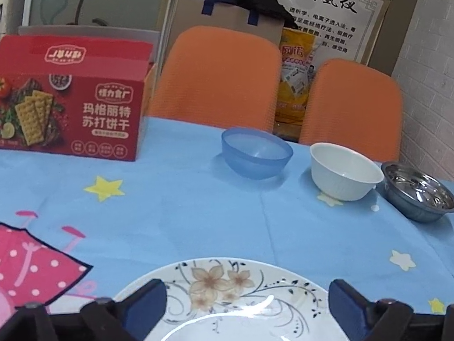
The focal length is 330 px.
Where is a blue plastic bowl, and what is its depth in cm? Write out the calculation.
Position in the image: (249, 160)
Endpoints: (222, 145), (286, 163)
Span in pixels = √((286 - 222)² + (163 - 145)²) = 66 px
Actual span ≈ 8.5 cm
Depth = focal length × actual span / span in pixels = 330 × 8.5 / 66 = 42.5 cm
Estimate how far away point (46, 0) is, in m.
1.045
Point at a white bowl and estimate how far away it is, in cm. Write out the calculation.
Position in the image: (349, 182)
Endpoints: (311, 160), (374, 187)
Span in pixels = √((374 - 311)² + (187 - 160)²) = 69 px
Actual span ≈ 9.1 cm
Depth = focal length × actual span / span in pixels = 330 × 9.1 / 69 = 43.5 cm
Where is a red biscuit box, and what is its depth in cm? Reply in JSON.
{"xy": [59, 95], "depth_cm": 32.5}
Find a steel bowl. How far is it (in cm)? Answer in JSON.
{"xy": [400, 190], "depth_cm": 43.6}
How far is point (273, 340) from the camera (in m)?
0.221
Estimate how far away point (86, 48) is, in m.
0.326
